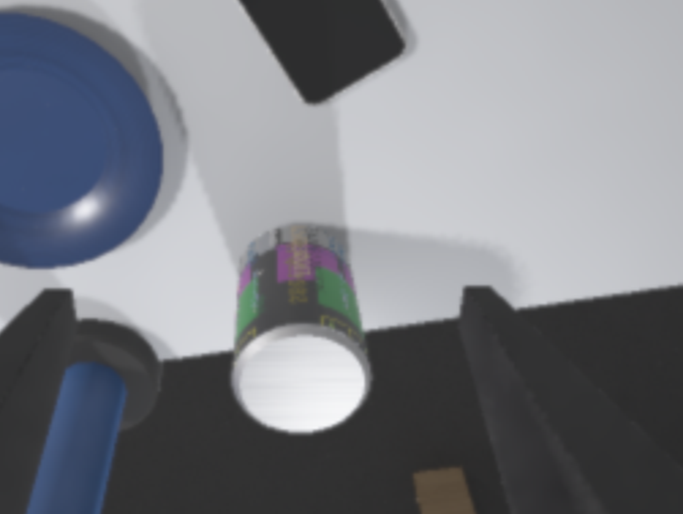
[request] distance from camera to the plate @ [20, 140]? No need to be exact.
[reply] 0.42 meters
[request] What is the Euclidean distance between the can @ [297, 330] and pixel [442, 140]? No need to be exact.
[reply] 0.15 meters
[request] Please tell me the depth of the can @ [297, 330] as seen from the camera. No need to be exact.
[reply] 0.38 meters
[request] From where this photo was taken, how far away is pixel [442, 140]? No need to be exact.
[reply] 0.45 meters
[request] Give me the range from the camera to pixel [398, 365]. No need to be exact.
[reply] 1.74 meters
[request] For this photo, is pixel [401, 387] or pixel [311, 237] closer to the camera?
[reply] pixel [311, 237]
